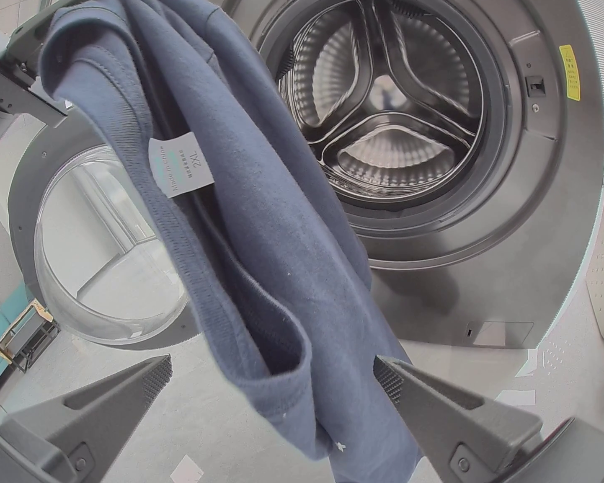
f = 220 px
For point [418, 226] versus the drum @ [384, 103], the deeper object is the drum @ [384, 103].
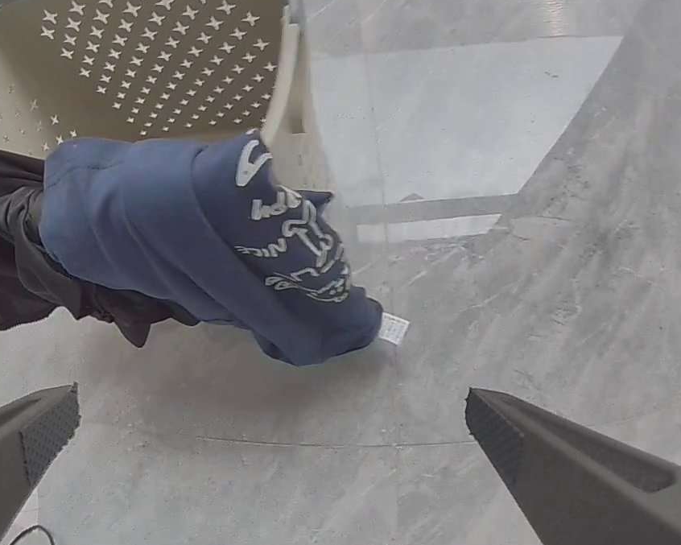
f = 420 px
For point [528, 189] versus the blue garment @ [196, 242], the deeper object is point [528, 189].
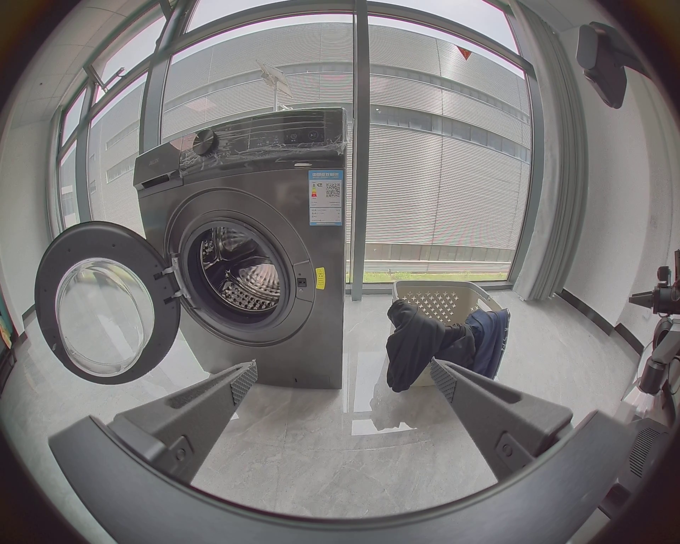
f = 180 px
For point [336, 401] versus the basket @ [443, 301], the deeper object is the basket @ [443, 301].
